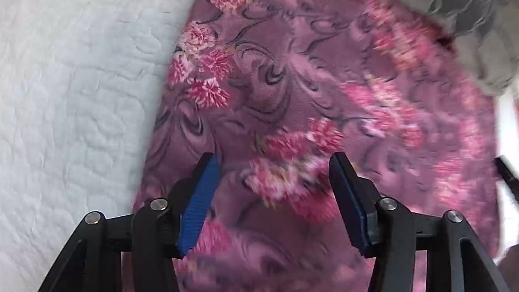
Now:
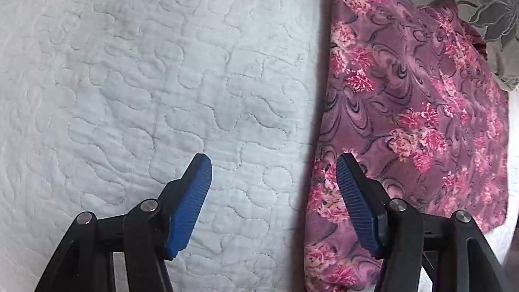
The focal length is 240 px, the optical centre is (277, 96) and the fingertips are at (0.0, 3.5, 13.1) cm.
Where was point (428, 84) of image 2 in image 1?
[332, 91]
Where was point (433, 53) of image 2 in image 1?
[352, 49]
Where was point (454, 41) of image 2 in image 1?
[391, 32]
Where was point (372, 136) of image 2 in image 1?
[222, 168]
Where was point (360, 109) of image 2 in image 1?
[204, 131]
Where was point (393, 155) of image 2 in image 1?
[253, 197]
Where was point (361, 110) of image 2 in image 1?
[206, 132]
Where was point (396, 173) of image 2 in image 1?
[262, 223]
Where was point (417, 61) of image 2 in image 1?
[312, 60]
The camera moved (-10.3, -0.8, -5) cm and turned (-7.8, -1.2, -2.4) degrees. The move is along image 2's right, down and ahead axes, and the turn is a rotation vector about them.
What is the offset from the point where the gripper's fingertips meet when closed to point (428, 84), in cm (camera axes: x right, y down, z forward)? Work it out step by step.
Match in image 1: (332, 91)
Lens distortion: too large to triangulate
Depth by eye ≈ 19.6 cm
Right of the camera ≈ 14.5 cm
Down from the camera ≈ -1.1 cm
From the fingertips = (right, down, depth) - fingertips = (14.5, -1.1, 19.6) - (0.0, 3.5, 13.1) = (14.5, -4.6, 6.5) cm
Between the fingers? no
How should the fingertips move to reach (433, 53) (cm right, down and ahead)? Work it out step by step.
Match in image 1: (352, 49)
Lens distortion: too large to triangulate
Depth by eye ≈ 20.9 cm
Right of the camera ≈ 16.4 cm
Down from the camera ≈ -4.5 cm
From the fingertips = (right, down, depth) - fingertips = (16.4, -4.5, 20.9) - (0.0, 3.5, 13.1) = (16.4, -8.0, 7.8) cm
Between the fingers? no
